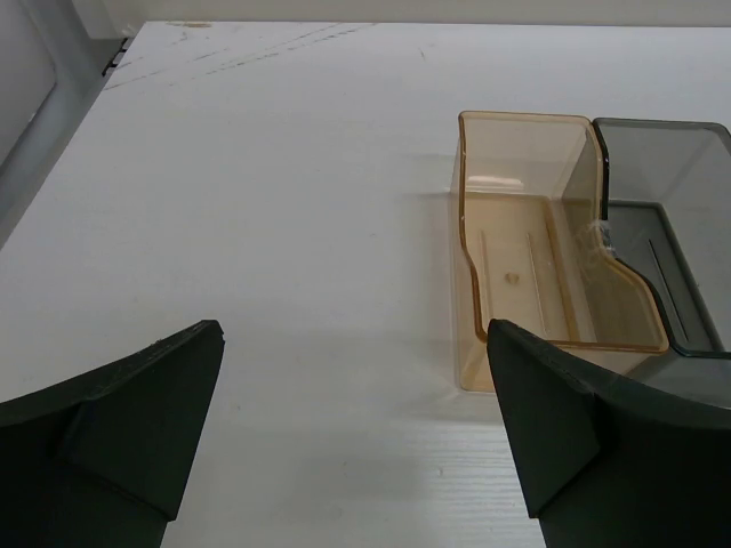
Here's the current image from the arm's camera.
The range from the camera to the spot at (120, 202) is 31.9 centimeters.
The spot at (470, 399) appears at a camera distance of 23.5 centimeters.
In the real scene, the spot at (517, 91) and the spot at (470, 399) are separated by 29.3 centimeters, point to point.
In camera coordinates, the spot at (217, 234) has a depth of 30.1 centimeters.
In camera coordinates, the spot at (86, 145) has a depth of 35.6 centimeters.
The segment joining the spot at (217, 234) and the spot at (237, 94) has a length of 16.6 centimeters.
